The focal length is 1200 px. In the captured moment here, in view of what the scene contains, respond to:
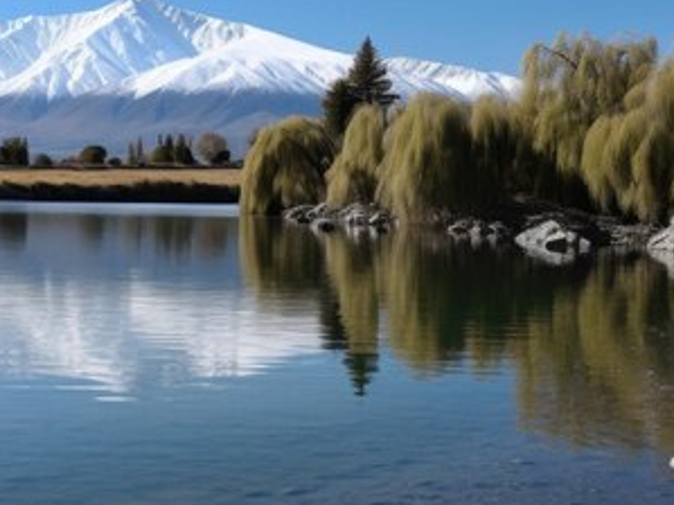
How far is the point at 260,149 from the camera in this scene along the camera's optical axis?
68.6 metres

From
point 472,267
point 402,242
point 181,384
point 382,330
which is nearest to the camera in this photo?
point 181,384

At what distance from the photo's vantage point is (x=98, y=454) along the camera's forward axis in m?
10.6

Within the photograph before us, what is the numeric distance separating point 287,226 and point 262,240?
41.0 feet

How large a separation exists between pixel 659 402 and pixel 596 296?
1324 cm

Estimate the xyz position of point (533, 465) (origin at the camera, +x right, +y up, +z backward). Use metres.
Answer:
(1.66, -1.81, -10.39)

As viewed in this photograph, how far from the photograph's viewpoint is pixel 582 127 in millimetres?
51967

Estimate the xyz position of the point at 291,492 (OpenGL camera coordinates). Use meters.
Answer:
(-0.35, -1.87, -9.44)

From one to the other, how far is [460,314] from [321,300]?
362 cm

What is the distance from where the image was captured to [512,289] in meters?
27.8

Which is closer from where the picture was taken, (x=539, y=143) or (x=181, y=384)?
(x=181, y=384)

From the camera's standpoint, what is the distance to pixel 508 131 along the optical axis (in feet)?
175

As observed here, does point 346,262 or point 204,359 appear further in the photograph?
point 346,262

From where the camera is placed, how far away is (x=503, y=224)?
171ft

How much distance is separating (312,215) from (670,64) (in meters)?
22.6

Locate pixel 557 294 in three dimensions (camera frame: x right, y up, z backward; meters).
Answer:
(4.87, -0.91, -26.82)

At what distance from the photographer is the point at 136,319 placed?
69.4 feet

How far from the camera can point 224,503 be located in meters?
9.07

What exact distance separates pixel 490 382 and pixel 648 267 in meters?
21.7

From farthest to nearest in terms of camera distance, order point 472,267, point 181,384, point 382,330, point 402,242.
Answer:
point 402,242 → point 472,267 → point 382,330 → point 181,384

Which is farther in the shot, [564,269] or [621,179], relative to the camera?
[621,179]

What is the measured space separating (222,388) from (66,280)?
51.1 ft

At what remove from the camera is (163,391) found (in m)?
13.9
